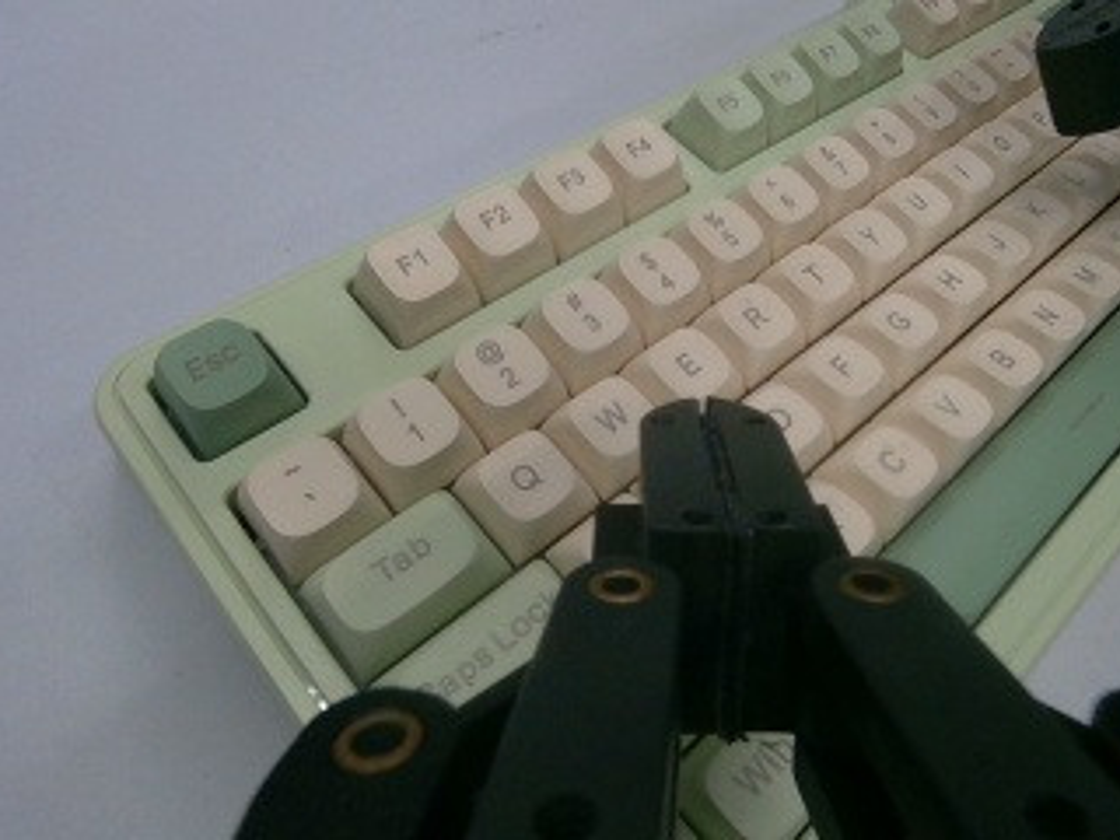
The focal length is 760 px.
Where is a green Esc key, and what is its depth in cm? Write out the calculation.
Location: (229, 393)
Opposite edges: (191, 329), (252, 435)
Apparent size = √((252 - 191)² + (435 - 329)²) = 122 px
Real size ≈ 2.0 cm
Distance from the camera = focal length × real size / apparent size = 760 × 2.0 / 122 = 12.5 cm
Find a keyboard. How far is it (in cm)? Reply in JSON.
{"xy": [831, 246], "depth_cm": 16.5}
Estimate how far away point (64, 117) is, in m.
0.210
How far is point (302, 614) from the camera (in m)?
0.114
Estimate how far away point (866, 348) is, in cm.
15.1
